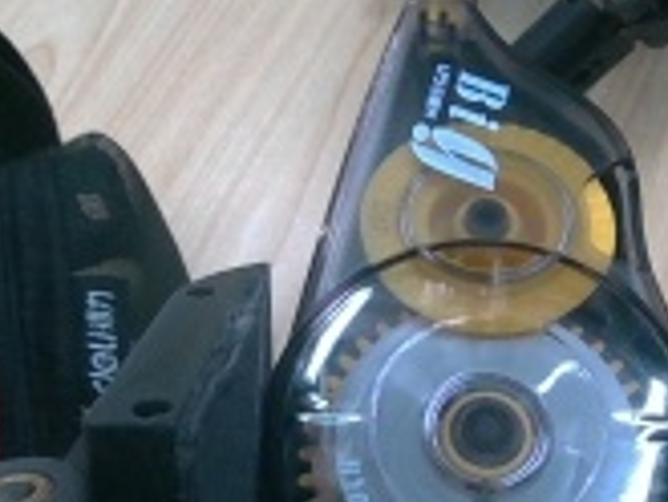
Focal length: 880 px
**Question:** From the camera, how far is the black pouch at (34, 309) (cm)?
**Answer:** The depth is 13.4 cm.

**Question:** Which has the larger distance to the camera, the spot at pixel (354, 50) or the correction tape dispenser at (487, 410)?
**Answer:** It's the spot at pixel (354, 50).

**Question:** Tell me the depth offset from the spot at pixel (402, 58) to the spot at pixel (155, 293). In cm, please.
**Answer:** I'd say 3.9 cm.

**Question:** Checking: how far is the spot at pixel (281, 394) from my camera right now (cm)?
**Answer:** 9.0 cm from the camera.

